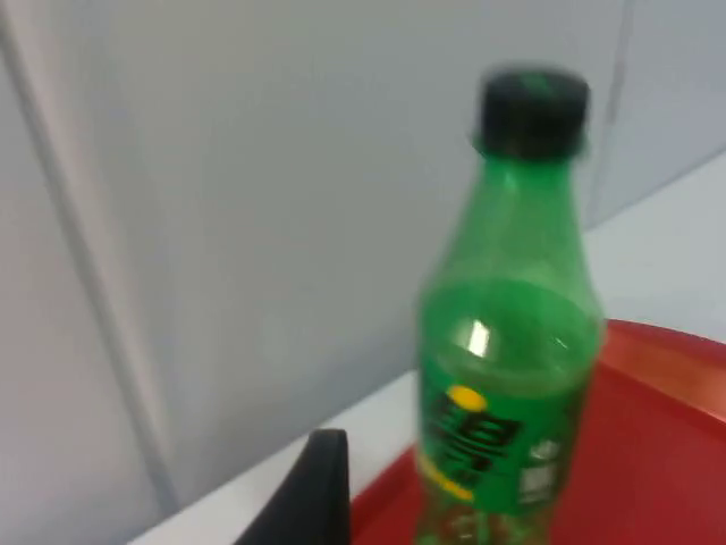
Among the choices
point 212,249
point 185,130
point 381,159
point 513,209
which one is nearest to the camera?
point 513,209

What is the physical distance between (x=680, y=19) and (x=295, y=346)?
14.71 inches

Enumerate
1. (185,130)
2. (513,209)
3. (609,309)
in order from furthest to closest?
(609,309), (185,130), (513,209)

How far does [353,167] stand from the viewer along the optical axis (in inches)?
14.63

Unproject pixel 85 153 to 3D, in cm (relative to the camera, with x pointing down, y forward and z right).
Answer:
(-5.1, 27.2, -10.9)

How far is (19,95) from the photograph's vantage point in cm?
24.7

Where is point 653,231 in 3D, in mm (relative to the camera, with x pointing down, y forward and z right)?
(-45, 580, 237)

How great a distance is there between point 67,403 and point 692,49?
20.30 inches

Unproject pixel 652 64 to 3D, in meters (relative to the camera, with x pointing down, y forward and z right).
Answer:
(-0.165, 0.523, 0.213)

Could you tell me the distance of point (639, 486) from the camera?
373 millimetres

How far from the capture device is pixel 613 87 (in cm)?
50.4

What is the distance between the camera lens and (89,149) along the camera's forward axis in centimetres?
27.2

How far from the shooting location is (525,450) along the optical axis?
229 mm

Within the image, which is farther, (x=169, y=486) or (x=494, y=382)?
(x=169, y=486)

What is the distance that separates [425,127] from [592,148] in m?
0.19

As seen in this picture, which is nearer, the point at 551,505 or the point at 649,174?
the point at 551,505

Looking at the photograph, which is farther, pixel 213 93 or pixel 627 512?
pixel 627 512

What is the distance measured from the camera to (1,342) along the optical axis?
0.950ft

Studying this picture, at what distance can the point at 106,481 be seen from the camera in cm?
36.8

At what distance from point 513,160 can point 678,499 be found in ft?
0.85

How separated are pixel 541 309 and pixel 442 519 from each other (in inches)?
4.32

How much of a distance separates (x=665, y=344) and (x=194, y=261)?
0.945 ft

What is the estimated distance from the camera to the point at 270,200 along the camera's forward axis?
345 mm
